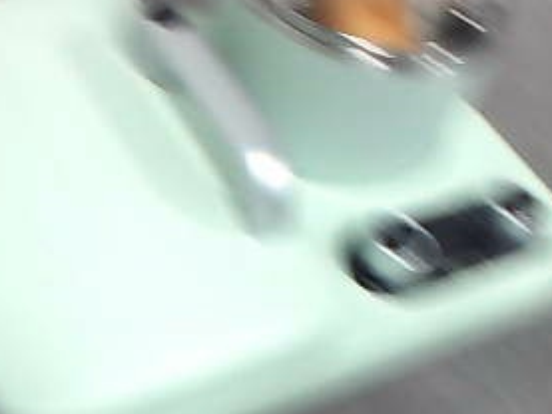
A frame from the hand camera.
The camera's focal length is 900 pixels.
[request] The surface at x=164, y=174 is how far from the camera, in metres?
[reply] 0.427 metres
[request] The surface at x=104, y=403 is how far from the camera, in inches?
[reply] 13.5 inches
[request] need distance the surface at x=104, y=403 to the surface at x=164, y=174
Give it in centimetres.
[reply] 12.4 centimetres
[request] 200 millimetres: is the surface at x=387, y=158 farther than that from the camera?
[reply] yes
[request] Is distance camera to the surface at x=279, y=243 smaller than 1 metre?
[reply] yes
